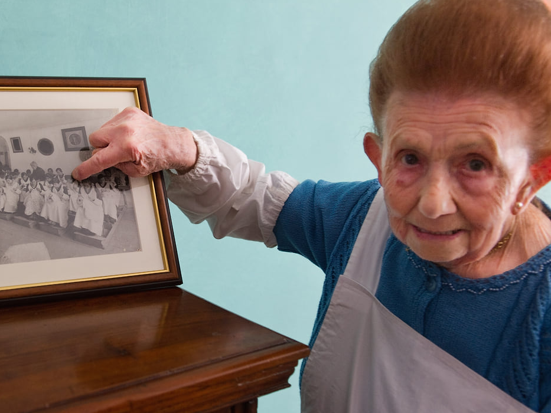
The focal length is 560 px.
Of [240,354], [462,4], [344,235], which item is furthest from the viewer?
[344,235]

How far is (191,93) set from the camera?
1.24m

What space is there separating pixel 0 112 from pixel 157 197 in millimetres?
229

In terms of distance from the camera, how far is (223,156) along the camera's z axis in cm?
91

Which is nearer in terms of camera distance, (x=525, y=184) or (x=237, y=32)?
(x=525, y=184)

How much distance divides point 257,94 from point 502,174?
0.81m

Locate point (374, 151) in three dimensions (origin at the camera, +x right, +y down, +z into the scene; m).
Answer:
(0.14, -0.08, 0.82)

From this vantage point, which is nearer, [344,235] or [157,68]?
[344,235]

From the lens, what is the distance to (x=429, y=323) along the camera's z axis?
0.79 metres

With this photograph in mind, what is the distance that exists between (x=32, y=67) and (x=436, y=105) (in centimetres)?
73

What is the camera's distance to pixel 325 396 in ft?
2.73

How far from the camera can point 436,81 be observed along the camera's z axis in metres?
0.67

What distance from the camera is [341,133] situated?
5.21 feet

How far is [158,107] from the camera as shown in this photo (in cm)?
120

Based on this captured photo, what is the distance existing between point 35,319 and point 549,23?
67cm

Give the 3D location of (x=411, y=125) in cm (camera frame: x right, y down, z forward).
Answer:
(16, -10, 68)

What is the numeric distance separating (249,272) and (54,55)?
27.1 inches

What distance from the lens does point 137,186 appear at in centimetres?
78

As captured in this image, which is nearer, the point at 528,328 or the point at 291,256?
the point at 528,328

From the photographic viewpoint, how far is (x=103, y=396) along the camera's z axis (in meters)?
0.46

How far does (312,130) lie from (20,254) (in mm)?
978

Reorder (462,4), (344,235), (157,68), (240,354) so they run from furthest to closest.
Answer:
1. (157,68)
2. (344,235)
3. (462,4)
4. (240,354)

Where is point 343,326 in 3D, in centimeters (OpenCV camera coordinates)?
(10, 18, 85)
